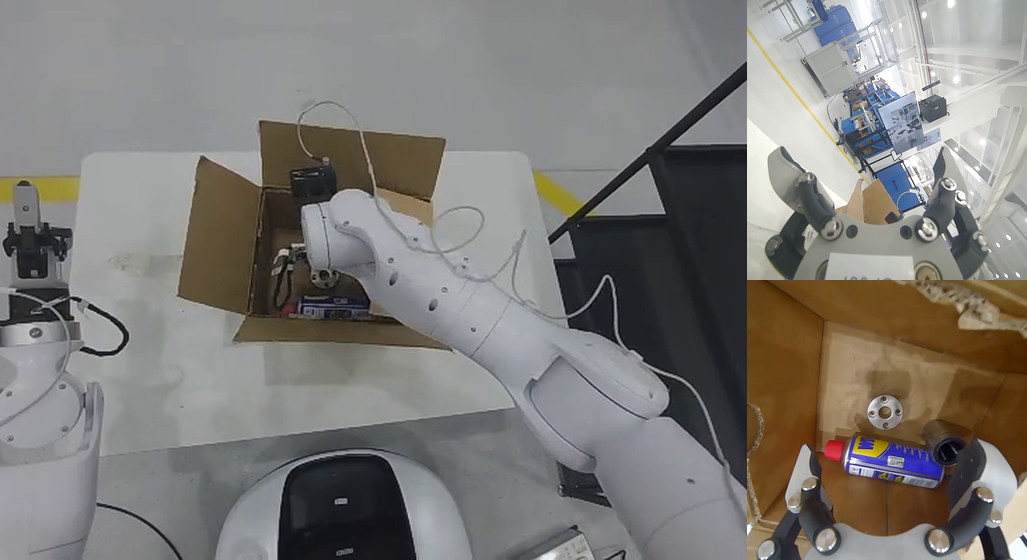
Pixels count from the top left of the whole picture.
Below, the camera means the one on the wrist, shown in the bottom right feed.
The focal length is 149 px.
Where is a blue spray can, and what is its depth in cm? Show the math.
Position in the image: (894, 464)
Opposite edges: (825, 449), (944, 471)
Size in pixels = sqrt((944 - 825)**2 + (471 - 449)**2) = 121 px
Real size ~ 19.2 cm
Depth = focal length * real size / size in pixels = 149 * 19.2 / 121 = 23.6 cm
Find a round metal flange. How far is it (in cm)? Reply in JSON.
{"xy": [883, 412], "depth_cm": 24.3}
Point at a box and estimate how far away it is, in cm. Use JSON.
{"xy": [773, 388], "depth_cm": 13.8}
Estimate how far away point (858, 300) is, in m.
0.110
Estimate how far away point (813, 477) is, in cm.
9.1
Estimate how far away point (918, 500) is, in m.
0.240
